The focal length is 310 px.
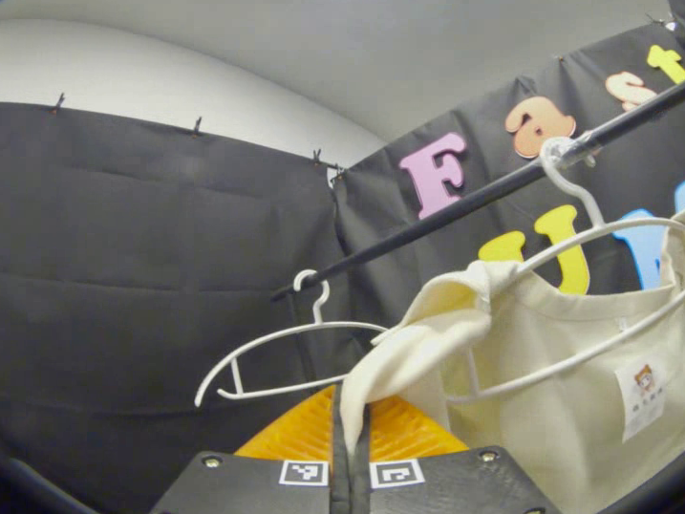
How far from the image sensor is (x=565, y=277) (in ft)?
2.092

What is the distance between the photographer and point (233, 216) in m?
1.010

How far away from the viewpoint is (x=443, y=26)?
163.8 cm

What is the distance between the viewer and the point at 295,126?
6.765ft

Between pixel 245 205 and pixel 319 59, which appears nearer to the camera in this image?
pixel 245 205

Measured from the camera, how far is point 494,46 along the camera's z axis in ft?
5.798

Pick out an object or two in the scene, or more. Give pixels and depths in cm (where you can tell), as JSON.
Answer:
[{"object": "black rail", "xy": [500, 182], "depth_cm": 24.8}, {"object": "white hanger", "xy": [595, 283]}, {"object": "cream shirt", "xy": [576, 378]}]

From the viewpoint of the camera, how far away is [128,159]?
0.827 m

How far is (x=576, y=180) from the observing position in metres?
0.670

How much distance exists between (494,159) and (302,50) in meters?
1.992

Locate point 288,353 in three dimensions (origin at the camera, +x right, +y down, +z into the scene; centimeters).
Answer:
(-16.1, 33.3, 87.8)

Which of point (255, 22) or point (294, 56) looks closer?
point (255, 22)

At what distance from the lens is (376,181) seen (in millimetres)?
1239

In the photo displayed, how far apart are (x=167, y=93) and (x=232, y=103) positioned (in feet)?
1.573

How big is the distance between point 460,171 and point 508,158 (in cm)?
18.2

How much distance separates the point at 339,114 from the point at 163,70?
5.709 ft

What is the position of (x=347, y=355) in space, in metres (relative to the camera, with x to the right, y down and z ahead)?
(0.015, 0.366, 0.947)

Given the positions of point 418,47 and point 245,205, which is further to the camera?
point 418,47
